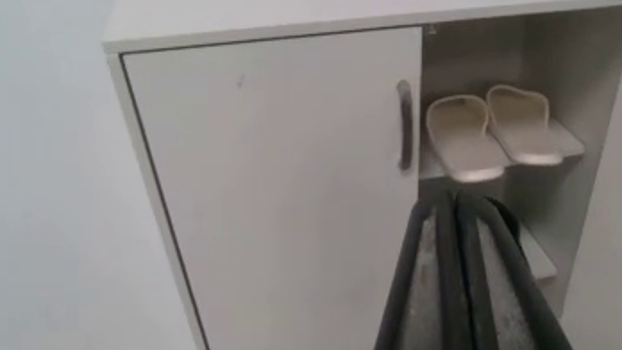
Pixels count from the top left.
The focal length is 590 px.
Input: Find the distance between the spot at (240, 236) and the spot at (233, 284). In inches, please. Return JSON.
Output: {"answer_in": 2.4}
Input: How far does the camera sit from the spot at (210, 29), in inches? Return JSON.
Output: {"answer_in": 18.7}
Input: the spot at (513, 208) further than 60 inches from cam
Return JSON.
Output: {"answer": false}
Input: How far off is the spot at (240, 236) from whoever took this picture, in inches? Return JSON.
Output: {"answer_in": 22.6}
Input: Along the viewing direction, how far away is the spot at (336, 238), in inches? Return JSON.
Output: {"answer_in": 23.7}
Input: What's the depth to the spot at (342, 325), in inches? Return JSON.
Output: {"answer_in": 26.5}
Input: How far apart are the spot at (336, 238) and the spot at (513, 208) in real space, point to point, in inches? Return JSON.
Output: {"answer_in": 17.6}
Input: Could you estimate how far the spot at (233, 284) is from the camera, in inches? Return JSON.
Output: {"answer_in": 23.7}
